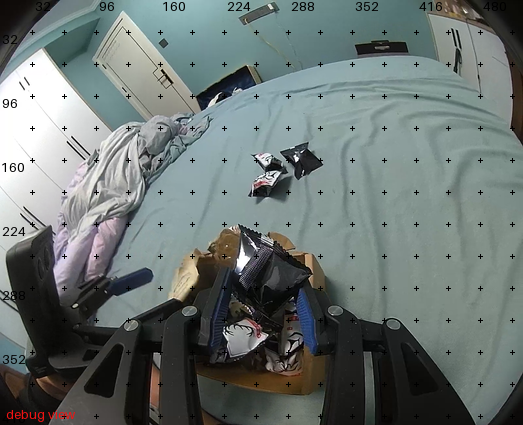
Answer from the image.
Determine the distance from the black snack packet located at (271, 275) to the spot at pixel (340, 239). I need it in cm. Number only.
16.2

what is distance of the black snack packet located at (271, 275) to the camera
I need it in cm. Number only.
11.7

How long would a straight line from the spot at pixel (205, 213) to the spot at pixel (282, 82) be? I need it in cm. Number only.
65.4

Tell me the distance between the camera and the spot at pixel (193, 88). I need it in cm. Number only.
174.5

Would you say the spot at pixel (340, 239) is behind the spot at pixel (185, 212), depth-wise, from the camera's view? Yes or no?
No.

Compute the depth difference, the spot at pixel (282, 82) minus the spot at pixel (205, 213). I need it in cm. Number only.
27.5

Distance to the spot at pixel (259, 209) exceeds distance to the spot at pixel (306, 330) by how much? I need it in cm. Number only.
26.8

